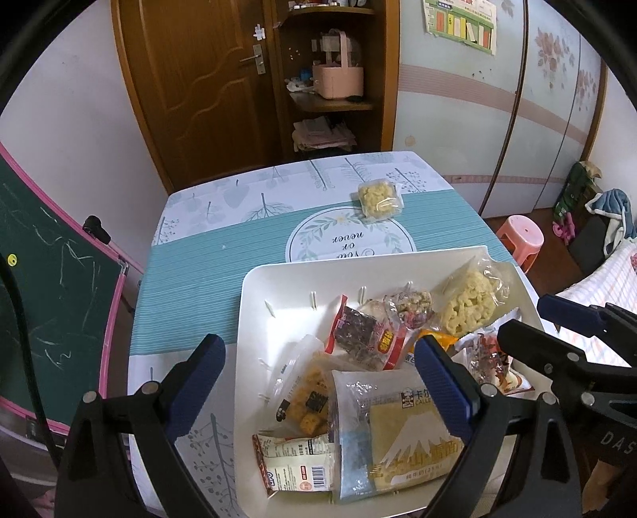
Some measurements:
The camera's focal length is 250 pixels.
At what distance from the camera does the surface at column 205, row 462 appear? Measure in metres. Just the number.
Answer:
0.187
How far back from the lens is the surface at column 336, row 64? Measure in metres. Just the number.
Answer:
0.744
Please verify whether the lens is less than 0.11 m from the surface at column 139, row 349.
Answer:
no
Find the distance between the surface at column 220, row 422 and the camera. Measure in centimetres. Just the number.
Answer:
22.0
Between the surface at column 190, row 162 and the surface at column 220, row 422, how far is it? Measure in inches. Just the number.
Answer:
60.9
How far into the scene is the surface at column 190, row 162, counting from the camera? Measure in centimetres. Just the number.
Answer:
130.5
